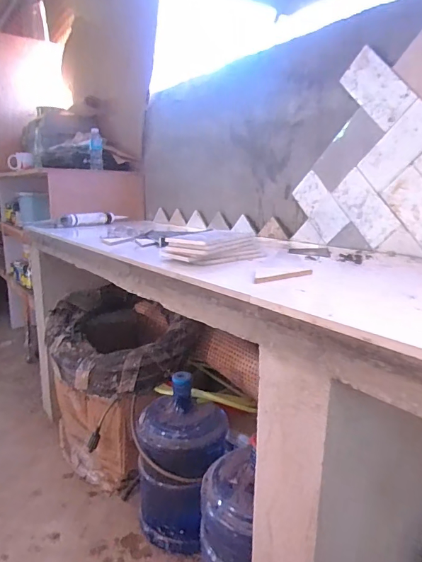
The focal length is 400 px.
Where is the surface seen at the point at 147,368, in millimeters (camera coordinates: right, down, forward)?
(-199, 275, 1247)

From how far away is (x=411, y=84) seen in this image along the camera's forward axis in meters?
0.893

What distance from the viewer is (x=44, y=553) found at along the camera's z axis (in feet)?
3.778

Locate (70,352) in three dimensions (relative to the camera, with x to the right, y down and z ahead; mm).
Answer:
(-449, 229, 1266)

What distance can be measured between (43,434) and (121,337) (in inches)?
21.31

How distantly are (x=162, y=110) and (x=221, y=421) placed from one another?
129.7 centimetres

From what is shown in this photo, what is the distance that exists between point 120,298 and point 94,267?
2.154 feet

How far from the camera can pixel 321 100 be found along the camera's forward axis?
1108mm

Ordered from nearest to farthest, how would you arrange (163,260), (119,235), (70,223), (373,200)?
(163,260) → (373,200) → (119,235) → (70,223)

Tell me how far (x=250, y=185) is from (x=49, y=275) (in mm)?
928

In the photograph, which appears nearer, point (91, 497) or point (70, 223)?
point (91, 497)

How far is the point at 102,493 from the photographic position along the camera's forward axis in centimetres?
134.8

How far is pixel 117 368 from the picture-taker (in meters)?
1.180

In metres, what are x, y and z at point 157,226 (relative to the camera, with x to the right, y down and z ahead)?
(-0.246, -0.249, 1.823)

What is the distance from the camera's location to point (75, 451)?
1557 millimetres

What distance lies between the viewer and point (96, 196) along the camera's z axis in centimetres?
185.3

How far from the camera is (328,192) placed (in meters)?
1.096

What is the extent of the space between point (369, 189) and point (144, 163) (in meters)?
1.190

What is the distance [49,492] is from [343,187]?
139.2cm

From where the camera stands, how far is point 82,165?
187.5cm

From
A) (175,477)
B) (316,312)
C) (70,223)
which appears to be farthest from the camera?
(70,223)

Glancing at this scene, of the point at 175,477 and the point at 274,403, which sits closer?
the point at 274,403

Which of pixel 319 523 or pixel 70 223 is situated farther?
pixel 70 223
